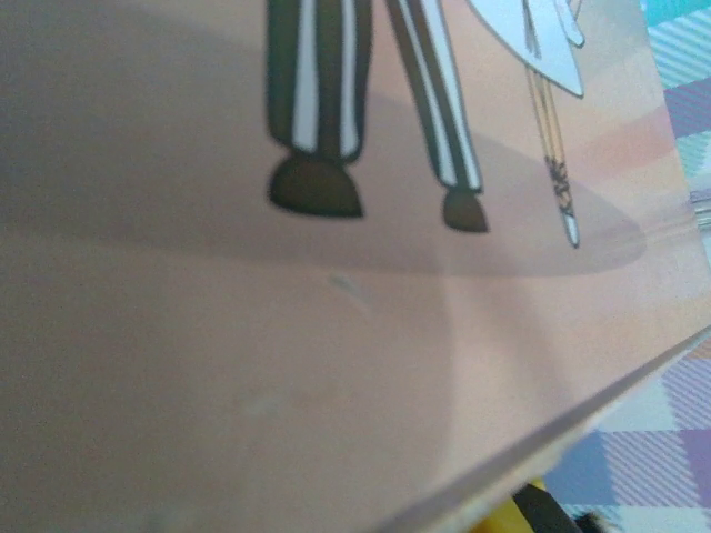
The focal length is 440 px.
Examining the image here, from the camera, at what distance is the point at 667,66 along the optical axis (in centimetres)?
44.5

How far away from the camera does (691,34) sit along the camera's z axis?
41.5 centimetres

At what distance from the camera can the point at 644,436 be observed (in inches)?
22.30

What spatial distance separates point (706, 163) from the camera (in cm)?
57.1

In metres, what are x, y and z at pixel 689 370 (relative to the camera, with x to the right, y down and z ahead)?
(0.455, 0.137, 0.577)

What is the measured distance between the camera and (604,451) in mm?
577

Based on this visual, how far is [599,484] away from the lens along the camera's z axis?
565mm

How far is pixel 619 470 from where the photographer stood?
0.56 m

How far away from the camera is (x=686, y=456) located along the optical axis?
0.54 meters

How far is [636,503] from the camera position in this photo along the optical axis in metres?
0.54
